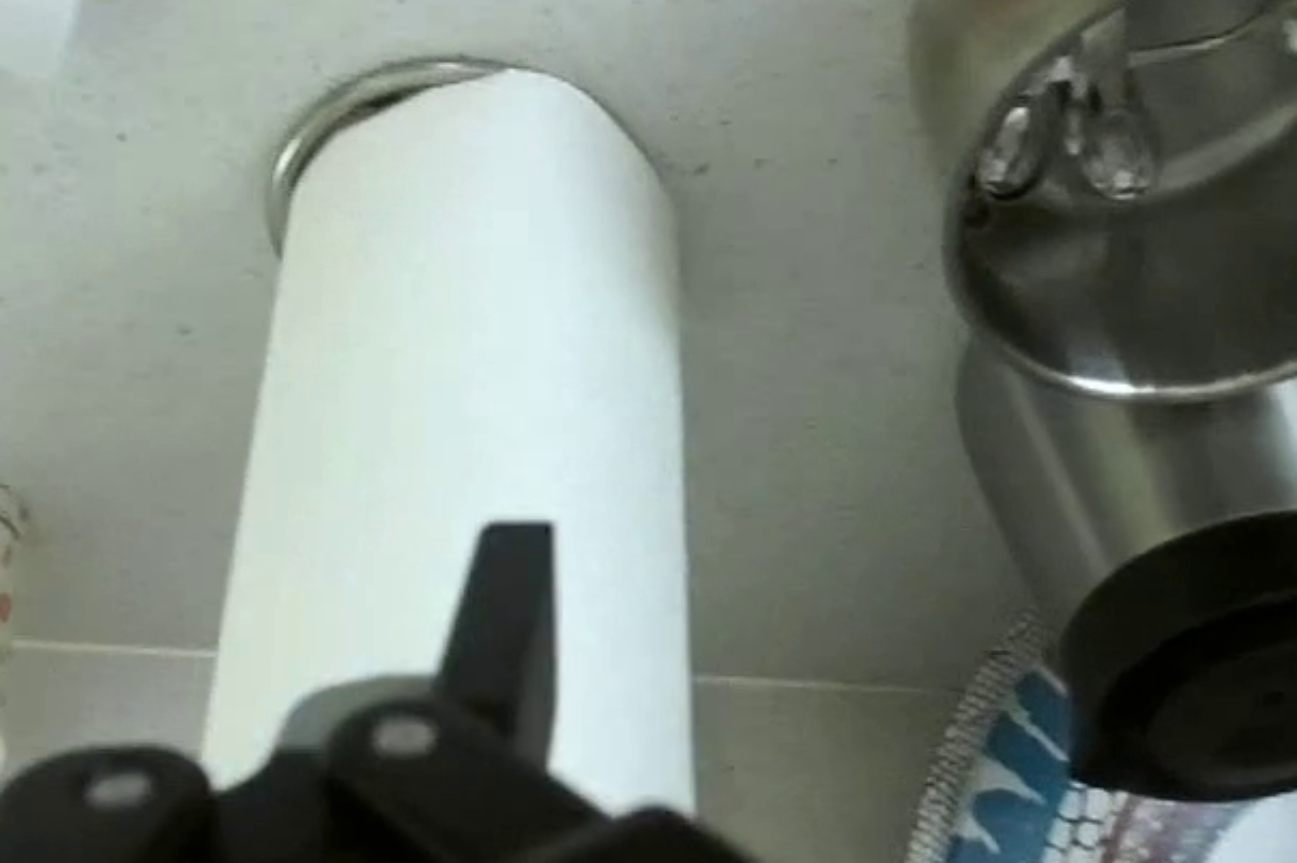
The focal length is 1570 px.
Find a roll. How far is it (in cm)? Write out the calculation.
Pixel: (469, 402)
Edges: (256, 421), (681, 447)
Apparent size = √((681 - 256)² + (447 - 421)²) = 426 px
Physical size ≈ 12.6 cm
Depth = focal length × physical size / apparent size = 1570 × 12.6 / 426 = 46.4 cm
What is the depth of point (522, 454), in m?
0.429
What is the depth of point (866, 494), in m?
0.692
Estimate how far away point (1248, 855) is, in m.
0.680
